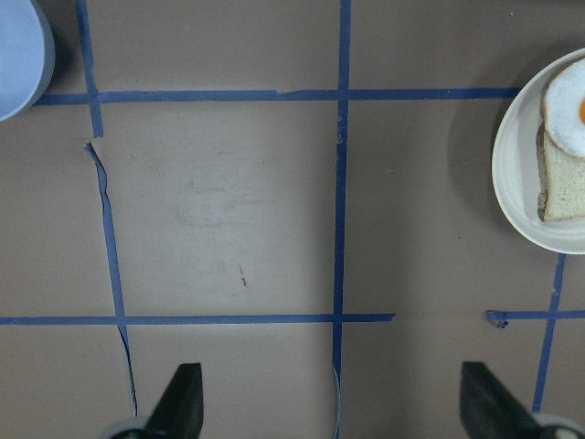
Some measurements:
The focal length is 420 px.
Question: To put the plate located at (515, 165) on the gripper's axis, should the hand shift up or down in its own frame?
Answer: Move up.

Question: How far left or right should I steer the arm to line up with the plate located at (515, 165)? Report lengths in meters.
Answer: 0.201 m right, approximately.

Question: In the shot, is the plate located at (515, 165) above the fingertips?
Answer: Yep.

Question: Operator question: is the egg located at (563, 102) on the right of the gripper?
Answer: yep

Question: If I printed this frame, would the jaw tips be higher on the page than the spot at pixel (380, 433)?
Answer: Yep.

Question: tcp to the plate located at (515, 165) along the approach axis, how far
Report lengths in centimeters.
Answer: 26.8 cm ahead.

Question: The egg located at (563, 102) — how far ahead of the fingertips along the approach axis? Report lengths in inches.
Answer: Close to 9.5 in.

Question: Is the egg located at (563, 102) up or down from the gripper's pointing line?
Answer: Move up.

